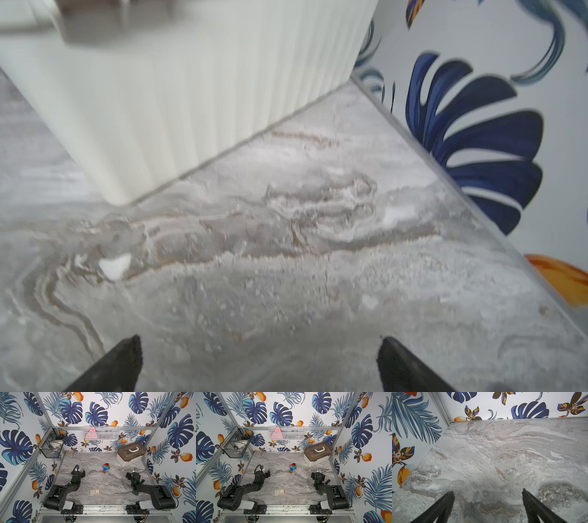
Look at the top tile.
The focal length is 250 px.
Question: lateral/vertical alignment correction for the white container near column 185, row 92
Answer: Left 52 mm, up 81 mm

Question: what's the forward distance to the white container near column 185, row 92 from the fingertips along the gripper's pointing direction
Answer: ~119 mm

